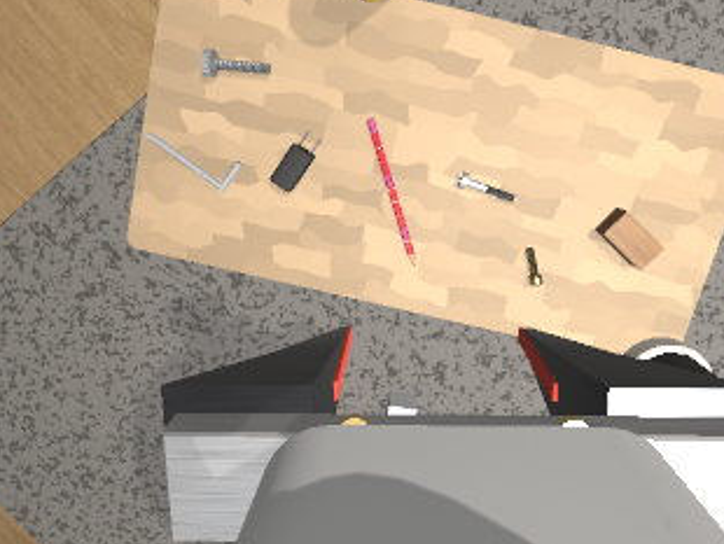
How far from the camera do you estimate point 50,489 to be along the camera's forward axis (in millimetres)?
556

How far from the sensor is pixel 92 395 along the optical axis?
1.697 feet

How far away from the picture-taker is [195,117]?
418 mm

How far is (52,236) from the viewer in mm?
466

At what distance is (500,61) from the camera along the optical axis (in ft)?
1.248

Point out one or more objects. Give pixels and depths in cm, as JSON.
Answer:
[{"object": "bolt", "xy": [484, 187], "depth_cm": 40.6}, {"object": "plug", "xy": [293, 166], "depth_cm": 40.4}, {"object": "pencil", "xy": [391, 190], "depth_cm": 41.8}, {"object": "block", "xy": [629, 239], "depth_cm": 40.2}, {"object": "hex key", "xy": [197, 169], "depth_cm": 42.7}]

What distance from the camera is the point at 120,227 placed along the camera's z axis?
1.501 ft

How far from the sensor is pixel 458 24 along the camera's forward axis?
373mm

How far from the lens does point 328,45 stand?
38.8 centimetres
